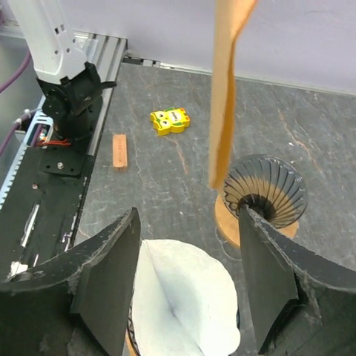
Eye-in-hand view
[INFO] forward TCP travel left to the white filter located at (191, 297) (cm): 1.7
